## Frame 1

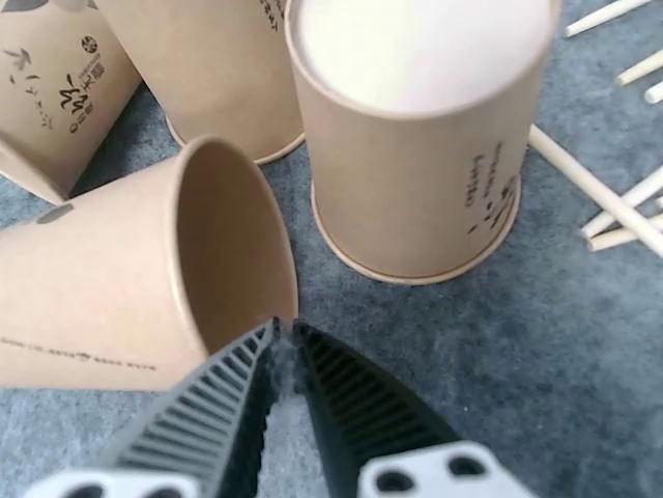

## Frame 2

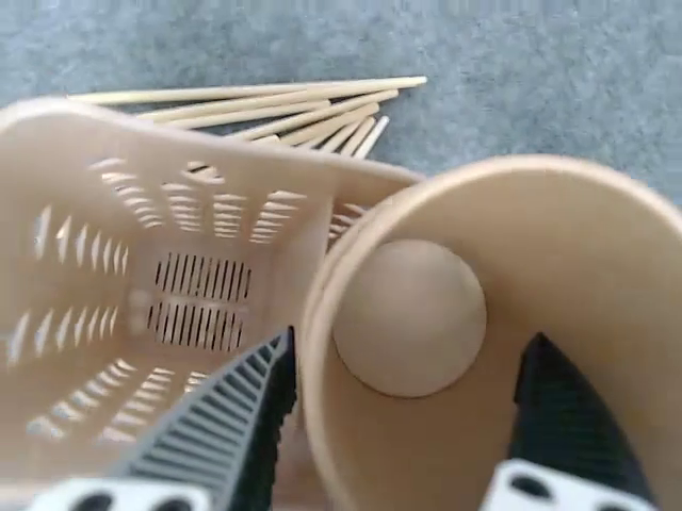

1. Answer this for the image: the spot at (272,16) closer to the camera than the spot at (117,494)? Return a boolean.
False
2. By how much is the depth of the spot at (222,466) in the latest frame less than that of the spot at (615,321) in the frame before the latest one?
56 millimetres.
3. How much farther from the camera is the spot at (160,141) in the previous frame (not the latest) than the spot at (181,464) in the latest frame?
106 millimetres.
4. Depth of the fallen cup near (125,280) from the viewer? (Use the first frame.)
96 millimetres.
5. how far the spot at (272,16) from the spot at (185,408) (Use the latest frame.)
180 millimetres.
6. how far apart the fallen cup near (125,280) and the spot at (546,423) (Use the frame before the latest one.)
118 millimetres.
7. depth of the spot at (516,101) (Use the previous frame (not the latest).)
84 millimetres.
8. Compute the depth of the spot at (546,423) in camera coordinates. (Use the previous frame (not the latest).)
133 millimetres.
